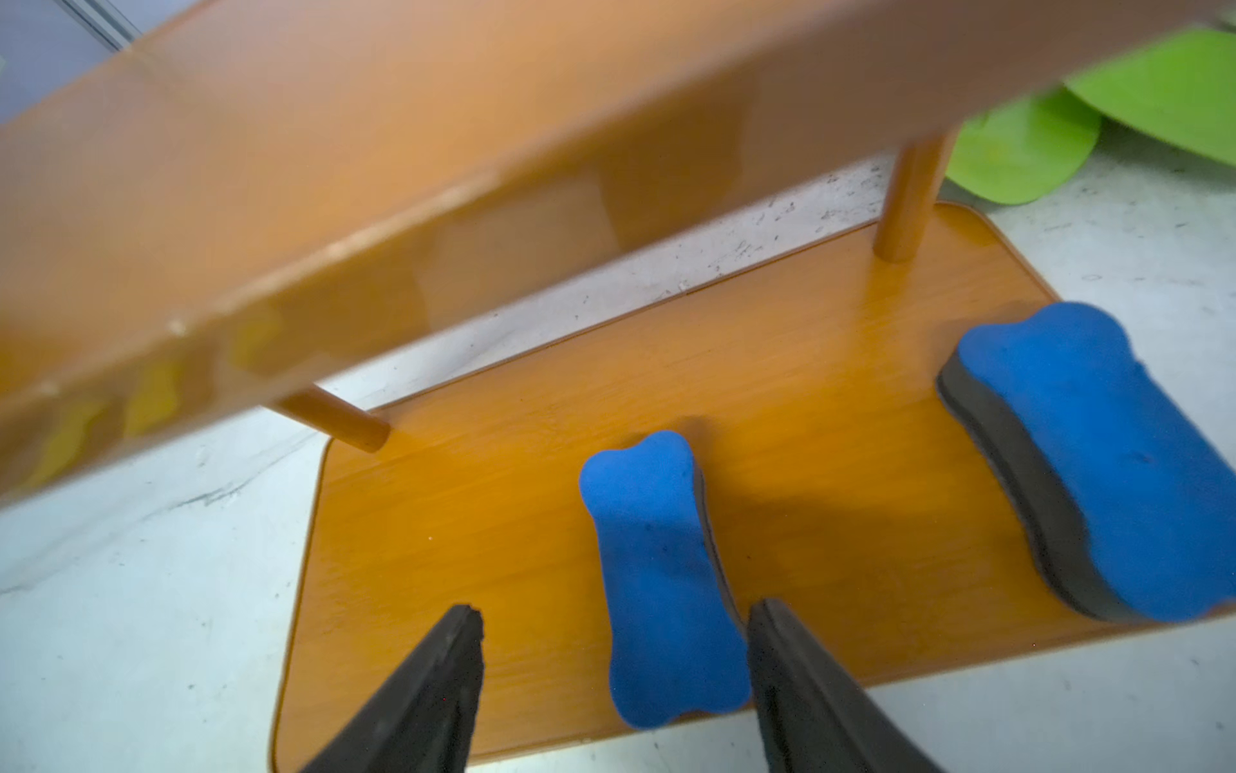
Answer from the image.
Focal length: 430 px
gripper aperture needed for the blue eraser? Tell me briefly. About 3 centimetres.
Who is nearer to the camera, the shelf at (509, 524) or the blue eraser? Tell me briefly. the blue eraser
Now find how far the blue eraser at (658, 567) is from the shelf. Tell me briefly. Estimated: 7 centimetres.
